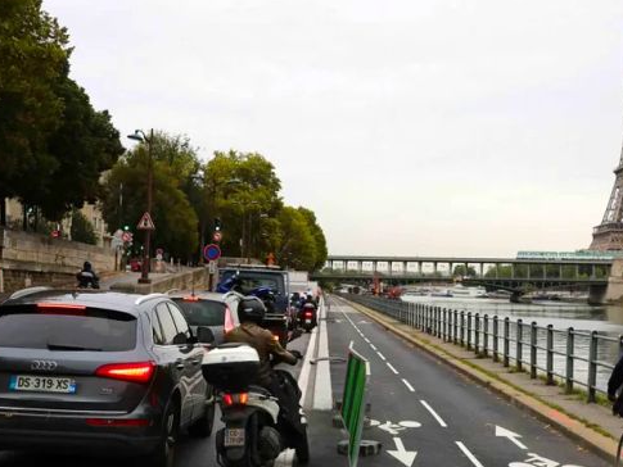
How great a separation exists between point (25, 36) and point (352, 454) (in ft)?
91.2

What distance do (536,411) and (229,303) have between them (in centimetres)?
509

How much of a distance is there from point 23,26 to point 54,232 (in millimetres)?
50454

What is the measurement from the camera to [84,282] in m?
26.9

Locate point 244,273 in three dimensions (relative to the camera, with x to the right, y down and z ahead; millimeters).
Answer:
(-1962, 1194, 26921)

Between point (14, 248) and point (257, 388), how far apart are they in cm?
3829

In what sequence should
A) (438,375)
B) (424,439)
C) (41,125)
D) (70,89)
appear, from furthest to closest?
(70,89), (41,125), (438,375), (424,439)

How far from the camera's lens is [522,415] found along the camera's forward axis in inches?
533

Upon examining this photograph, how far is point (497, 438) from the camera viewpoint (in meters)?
11.2

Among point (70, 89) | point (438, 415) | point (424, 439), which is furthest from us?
point (70, 89)

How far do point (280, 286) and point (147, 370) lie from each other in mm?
19998

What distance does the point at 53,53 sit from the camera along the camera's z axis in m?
30.3

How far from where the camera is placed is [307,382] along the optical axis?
55.2 feet

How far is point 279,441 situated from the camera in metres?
7.85

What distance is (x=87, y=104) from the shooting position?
5387 centimetres

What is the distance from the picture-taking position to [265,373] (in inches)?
316

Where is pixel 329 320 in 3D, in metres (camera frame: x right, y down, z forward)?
(1.03, 4.93, 51.74)

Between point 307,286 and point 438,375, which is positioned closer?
point 438,375

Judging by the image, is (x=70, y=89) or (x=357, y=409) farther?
(x=70, y=89)

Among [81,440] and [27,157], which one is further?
[27,157]

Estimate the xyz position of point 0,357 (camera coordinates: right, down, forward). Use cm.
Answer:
(-248, 99, 738)

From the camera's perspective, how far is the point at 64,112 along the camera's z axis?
162 feet

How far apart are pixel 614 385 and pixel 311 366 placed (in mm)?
13313
